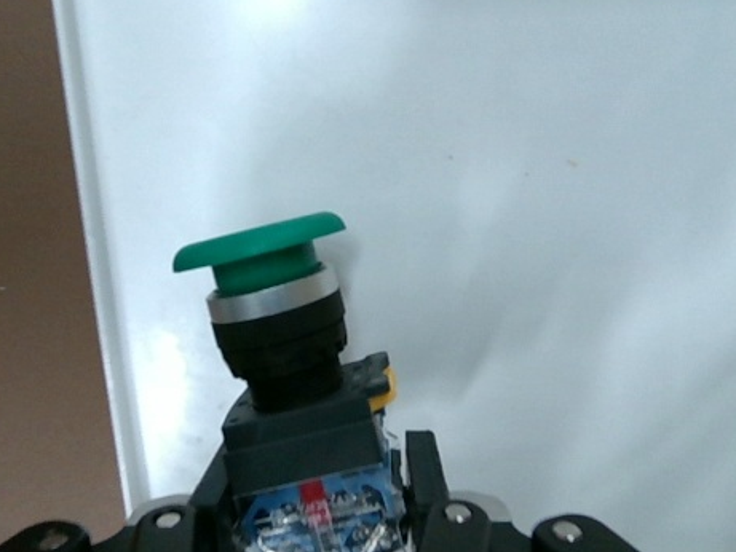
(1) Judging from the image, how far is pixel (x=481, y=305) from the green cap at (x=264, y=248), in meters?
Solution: 0.126 meters
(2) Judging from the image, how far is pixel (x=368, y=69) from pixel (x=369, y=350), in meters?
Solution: 0.106 meters
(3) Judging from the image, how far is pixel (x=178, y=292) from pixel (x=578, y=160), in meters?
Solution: 0.160 meters
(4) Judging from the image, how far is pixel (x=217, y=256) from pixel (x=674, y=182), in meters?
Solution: 0.178 meters
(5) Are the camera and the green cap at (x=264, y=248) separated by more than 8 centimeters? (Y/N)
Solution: Y
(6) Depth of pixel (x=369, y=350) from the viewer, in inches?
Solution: 9.6 inches
